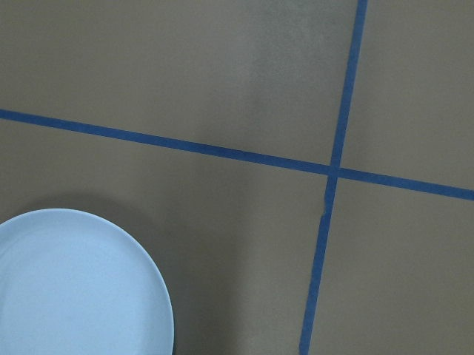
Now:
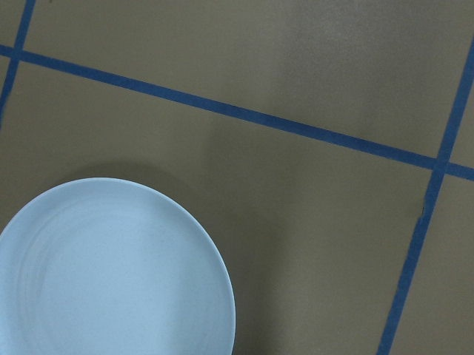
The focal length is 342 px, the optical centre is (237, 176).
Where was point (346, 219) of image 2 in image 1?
[264, 223]
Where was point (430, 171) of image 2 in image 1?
[326, 176]
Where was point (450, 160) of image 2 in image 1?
[341, 166]
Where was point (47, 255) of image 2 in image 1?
[4, 284]
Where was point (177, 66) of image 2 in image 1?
[110, 108]
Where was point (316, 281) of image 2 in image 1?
[244, 279]
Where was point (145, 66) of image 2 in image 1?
[83, 110]
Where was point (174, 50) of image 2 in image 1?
[107, 95]
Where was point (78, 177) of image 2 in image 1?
[29, 211]
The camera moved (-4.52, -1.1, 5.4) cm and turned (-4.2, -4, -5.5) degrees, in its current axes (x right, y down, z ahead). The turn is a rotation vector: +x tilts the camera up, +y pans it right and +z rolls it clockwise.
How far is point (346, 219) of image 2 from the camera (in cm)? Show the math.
Same point in image 1: (264, 223)
Lens distortion: small
With the camera's turn undone = (264, 223) rotated by (4.2, 4, 5.5) degrees = (284, 201)
Shift in x = 284 - 346 = -62 px
Pixels from centre = 284 - 237 = 47 px
Depth = (focal length * move right - pixels from centre * move ahead) / shift = (342 * (-4.52) - 47 * 5.4) / (-62) = (-1545.84 - 253.8) / (-62) = -1799.64 / (-62) = 29.0 cm
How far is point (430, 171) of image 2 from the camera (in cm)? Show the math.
Same point in image 1: (326, 176)
Lens distortion: small
With the camera's turn undone = (326, 176) rotated by (4.2, 4, 5.5) degrees = (353, 161)
Shift in x = 353 - 430 = -77 px
Pixels from centre = 353 - 237 = 116 px
Depth = (focal length * move right - pixels from centre * move ahead) / shift = (342 * (-4.52) - 116 * 5.4) / (-77) = (-1545.84 - 626.4) / (-77) = -2172.24 / (-77) = 28.2 cm
